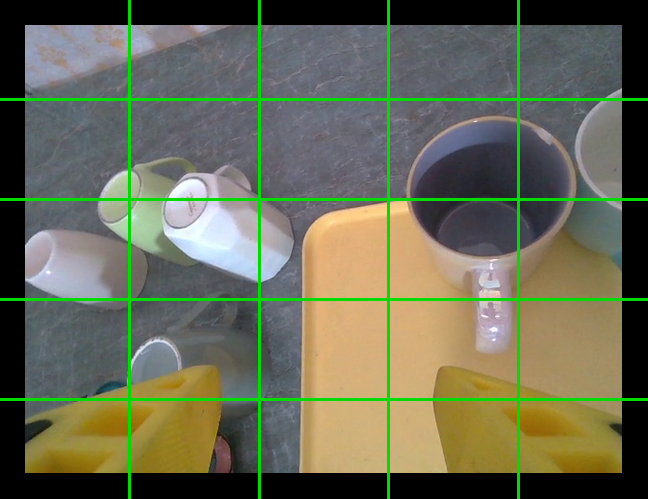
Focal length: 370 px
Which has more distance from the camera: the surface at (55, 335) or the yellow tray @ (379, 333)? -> The surface at (55, 335).
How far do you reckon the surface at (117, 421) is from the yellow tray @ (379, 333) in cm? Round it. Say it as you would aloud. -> Twenty-six centimetres.
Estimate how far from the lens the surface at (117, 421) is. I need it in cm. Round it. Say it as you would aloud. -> Seven centimetres.
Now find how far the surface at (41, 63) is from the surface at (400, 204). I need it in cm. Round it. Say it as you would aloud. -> Seventy-three centimetres.
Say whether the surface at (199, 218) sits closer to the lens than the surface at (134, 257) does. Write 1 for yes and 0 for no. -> 1
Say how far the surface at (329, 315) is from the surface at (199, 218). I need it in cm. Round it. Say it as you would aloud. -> Fourteen centimetres.
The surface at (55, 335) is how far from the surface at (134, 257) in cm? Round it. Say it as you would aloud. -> Seventeen centimetres.
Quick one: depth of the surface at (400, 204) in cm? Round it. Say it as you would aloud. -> Thirty-three centimetres.
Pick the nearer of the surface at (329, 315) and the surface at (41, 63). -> The surface at (329, 315).
